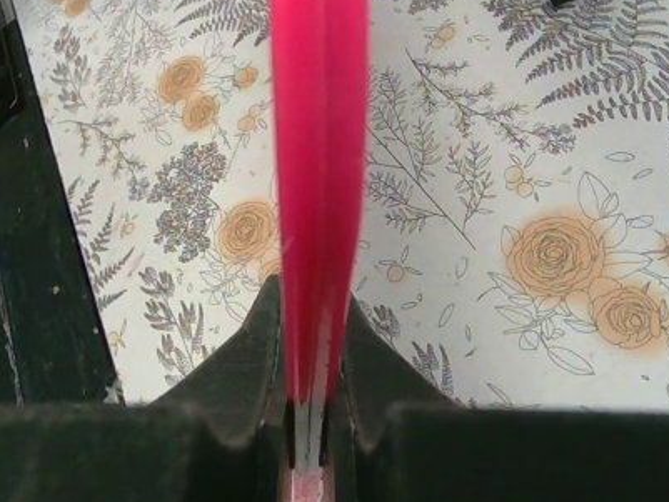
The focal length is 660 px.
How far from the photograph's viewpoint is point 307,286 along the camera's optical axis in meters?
0.074

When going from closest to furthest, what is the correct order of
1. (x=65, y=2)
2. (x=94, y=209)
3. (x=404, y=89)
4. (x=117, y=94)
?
(x=404, y=89)
(x=94, y=209)
(x=117, y=94)
(x=65, y=2)

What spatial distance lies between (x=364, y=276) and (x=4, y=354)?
251mm

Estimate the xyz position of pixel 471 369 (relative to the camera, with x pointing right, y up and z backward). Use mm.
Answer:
(61, -53, -300)

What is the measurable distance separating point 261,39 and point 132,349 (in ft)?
0.725

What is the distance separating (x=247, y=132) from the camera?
41.0 centimetres

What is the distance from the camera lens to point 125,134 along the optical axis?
459 mm

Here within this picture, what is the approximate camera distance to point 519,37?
35.6 cm

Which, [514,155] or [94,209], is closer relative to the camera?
[514,155]

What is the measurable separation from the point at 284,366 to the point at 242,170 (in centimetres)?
31.7

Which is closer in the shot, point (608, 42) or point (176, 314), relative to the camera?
point (608, 42)

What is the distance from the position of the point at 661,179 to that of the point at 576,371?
0.096m

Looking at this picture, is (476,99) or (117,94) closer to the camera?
(476,99)

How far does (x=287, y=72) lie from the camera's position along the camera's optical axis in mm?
59

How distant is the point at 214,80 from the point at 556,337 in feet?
0.922

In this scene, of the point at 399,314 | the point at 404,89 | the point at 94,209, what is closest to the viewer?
the point at 399,314

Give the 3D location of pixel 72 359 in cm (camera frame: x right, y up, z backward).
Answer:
(-15.9, -6.6, -39.8)

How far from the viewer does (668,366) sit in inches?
10.58

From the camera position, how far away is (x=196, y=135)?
429mm

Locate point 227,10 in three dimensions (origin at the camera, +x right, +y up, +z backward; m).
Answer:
(-0.078, 0.175, -0.466)

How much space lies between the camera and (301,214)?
6.7cm

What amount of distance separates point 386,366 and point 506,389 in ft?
0.691

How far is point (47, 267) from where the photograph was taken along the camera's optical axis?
43.8cm
